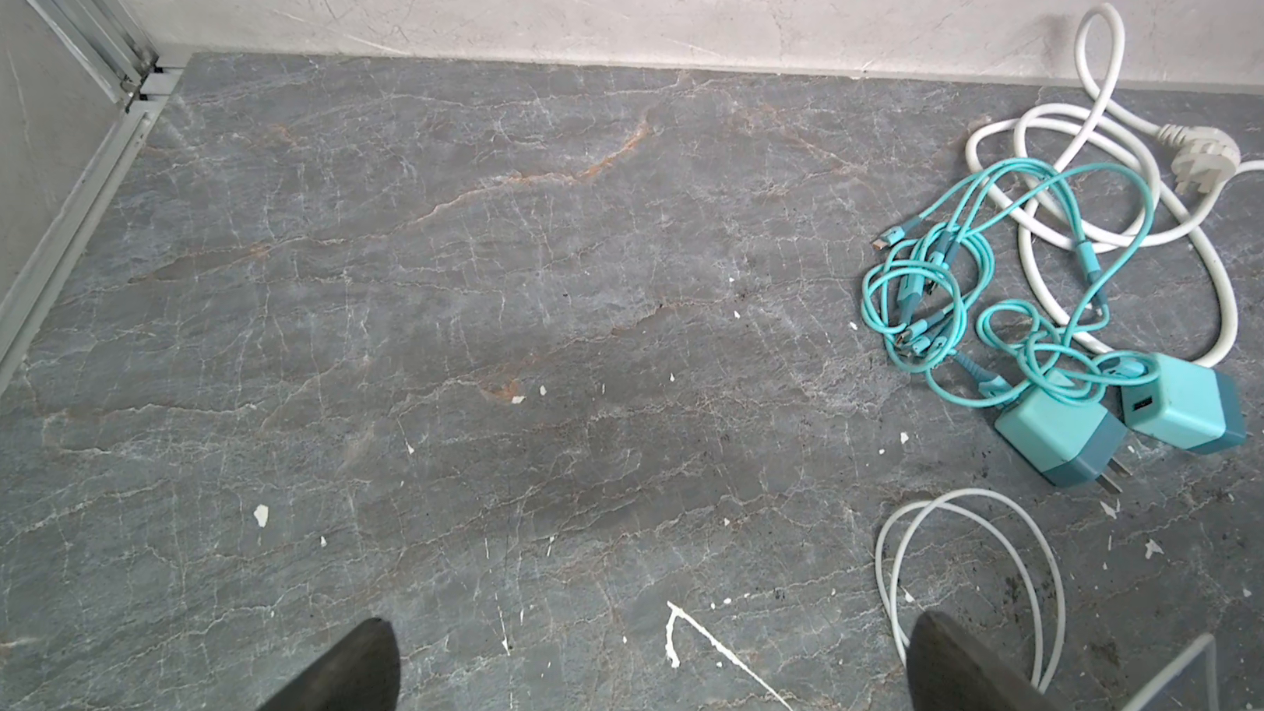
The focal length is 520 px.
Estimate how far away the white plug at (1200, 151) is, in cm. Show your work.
Physical span ≈ 4.7 cm
Edge pixels: (1191, 127), (1215, 188)
Apparent span = √((1215 − 1191)² + (188 − 127)²) = 66 px
Distance = focal length × physical span / apparent span = 520 × 4.7 / 66 = 37.0 cm
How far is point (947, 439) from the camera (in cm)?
29.4
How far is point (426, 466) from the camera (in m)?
0.268
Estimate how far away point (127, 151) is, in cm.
35.4
